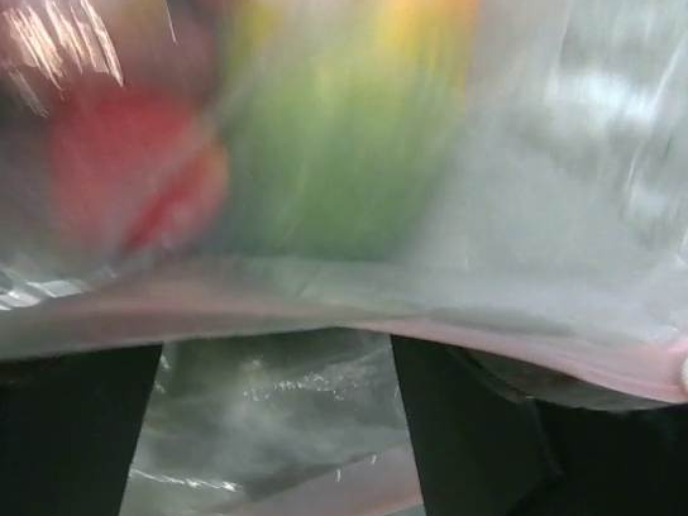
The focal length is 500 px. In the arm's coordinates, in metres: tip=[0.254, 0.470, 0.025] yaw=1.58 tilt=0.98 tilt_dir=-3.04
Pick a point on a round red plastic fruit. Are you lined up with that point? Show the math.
Round red plastic fruit: pixel (141, 175)
Spot straight below the gripper: (277, 297)
Gap right in the picture ≈ -0.044 m
Gap up in the picture ≈ 0.038 m
Picture right, in the arm's axes = (cos(yaw), sin(yaw)) = (cos(1.58), sin(1.58)) = (-0.009, 1.000)
Picture up, in the arm's axes = (-sin(yaw), cos(yaw)) = (-1.000, -0.009)
Move = gap right · picture right + gap up · picture up = -0.044 · (-0.009, 1.000) + 0.038 · (-1.000, -0.009) = (-0.038, -0.044) m
Goal = tip + move = (0.254, 0.470) + (-0.038, -0.044) = (0.216, 0.426) m
Distance to move = √((-0.038)² + (-0.044)²) = 0.058 m
Lined up (within 0.02 m)? 0.058 ≥ 0.02, so no
